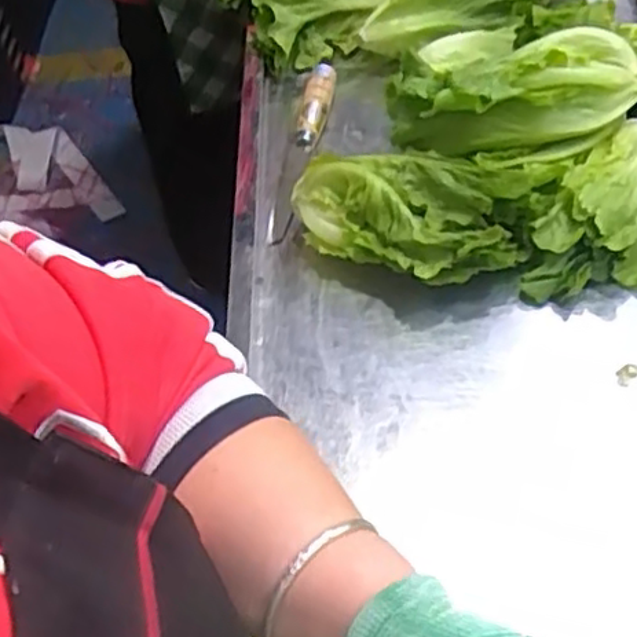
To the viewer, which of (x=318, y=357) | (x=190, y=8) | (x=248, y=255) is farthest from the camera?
(x=190, y=8)

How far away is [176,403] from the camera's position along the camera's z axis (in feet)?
1.173

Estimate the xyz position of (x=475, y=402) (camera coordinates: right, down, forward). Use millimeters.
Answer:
(110, 59, 571)

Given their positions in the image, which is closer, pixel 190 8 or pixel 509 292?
pixel 509 292

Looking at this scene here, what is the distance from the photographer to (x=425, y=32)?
76.9 cm

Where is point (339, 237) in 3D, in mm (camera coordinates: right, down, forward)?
(16, -61, 628)

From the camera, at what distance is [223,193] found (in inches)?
55.96

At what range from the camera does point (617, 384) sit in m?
0.569

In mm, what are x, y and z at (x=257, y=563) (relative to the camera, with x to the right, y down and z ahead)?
(-24, 96, 319)

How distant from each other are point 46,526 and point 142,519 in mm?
40

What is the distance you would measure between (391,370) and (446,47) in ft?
1.034

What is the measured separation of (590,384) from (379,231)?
186 mm

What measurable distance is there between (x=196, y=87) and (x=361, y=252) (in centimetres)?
78.0

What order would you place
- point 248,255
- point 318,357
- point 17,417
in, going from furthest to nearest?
point 248,255 → point 318,357 → point 17,417

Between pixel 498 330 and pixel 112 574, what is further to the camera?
pixel 498 330

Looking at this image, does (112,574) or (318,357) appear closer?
(112,574)

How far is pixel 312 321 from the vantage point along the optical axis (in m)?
0.620

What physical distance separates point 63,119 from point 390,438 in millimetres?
1851

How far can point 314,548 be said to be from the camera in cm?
31.9

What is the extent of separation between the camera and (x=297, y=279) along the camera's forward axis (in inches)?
25.53

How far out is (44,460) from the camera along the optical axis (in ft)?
0.794

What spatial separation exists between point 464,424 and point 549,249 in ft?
0.490

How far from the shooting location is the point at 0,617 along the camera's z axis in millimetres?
212
